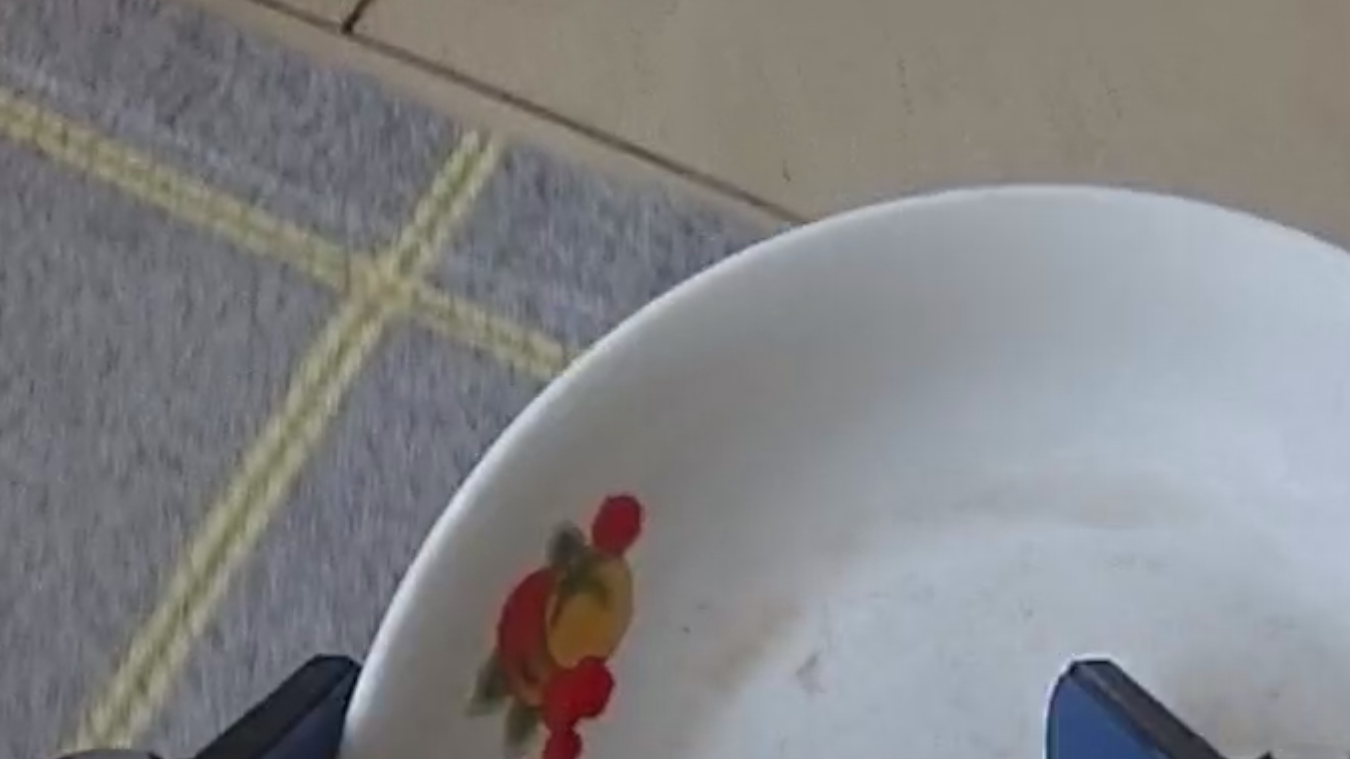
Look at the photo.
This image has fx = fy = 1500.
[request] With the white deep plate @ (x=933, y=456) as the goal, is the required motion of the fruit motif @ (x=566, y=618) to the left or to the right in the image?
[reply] right
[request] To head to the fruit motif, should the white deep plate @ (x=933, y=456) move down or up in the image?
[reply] down
